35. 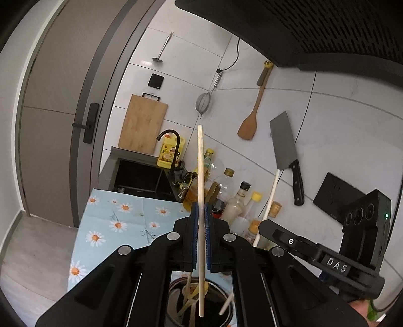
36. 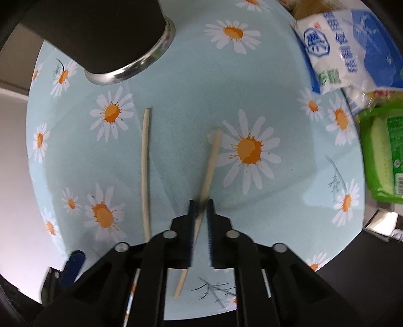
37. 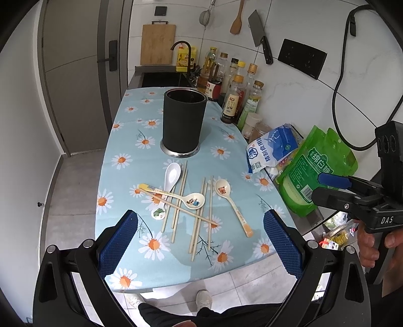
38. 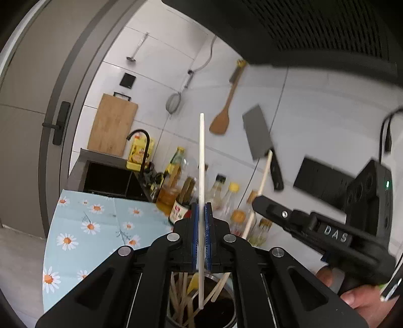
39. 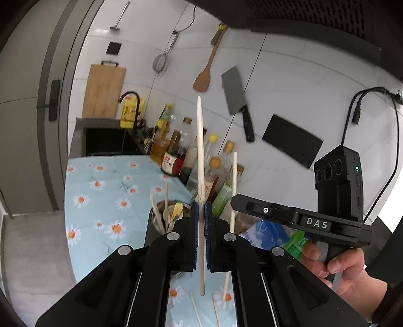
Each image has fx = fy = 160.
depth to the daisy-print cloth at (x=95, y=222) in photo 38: 0.37 metres.
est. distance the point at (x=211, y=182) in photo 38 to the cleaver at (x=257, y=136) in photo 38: 0.24 metres.
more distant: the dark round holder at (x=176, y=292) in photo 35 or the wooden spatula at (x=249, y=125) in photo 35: The wooden spatula.
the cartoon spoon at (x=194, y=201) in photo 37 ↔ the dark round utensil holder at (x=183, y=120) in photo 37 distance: 0.19 metres.
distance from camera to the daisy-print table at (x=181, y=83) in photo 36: 0.12 metres.
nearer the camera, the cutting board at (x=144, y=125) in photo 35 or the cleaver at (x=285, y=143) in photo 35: The cleaver.
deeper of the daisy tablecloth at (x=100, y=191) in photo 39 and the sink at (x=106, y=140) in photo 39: The sink.
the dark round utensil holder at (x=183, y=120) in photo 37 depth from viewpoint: 0.35 metres.
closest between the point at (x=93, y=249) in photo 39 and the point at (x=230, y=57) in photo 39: The point at (x=93, y=249) in photo 39.
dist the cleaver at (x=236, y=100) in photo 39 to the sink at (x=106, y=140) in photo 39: 0.89 metres.
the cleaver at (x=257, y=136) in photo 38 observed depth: 0.46 metres.
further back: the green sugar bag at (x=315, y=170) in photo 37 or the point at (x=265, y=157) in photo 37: The point at (x=265, y=157) in photo 37.
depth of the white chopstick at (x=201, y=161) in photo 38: 0.13 metres.
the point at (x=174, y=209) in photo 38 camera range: 0.55 metres.
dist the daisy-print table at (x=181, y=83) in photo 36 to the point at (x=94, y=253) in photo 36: 0.20 metres.
